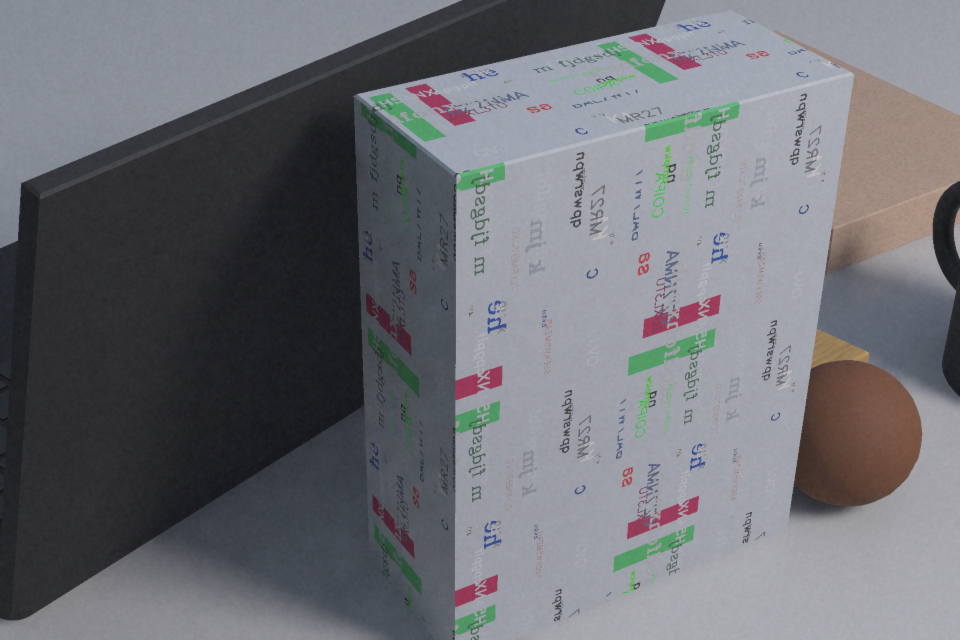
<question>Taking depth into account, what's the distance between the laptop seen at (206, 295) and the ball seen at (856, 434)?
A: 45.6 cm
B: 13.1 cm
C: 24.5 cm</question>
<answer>C</answer>
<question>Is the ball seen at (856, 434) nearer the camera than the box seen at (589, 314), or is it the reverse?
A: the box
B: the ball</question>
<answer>A</answer>
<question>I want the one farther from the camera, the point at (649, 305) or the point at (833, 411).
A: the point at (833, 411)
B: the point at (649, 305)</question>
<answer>A</answer>
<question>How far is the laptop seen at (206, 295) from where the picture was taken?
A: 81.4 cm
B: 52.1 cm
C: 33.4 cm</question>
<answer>B</answer>
